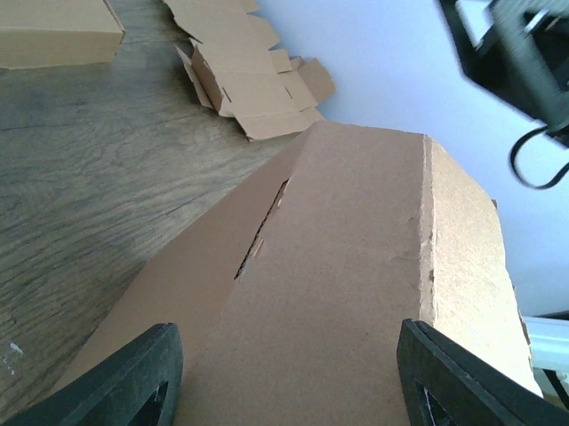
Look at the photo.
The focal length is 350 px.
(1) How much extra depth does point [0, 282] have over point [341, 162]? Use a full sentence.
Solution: The front-to-back separation from point [341, 162] back to point [0, 282] is 11.3 centimetres.
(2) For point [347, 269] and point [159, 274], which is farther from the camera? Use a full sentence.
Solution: Between point [159, 274] and point [347, 269], the one that lies farther from the camera is point [159, 274].
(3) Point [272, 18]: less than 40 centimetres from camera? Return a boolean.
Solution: false
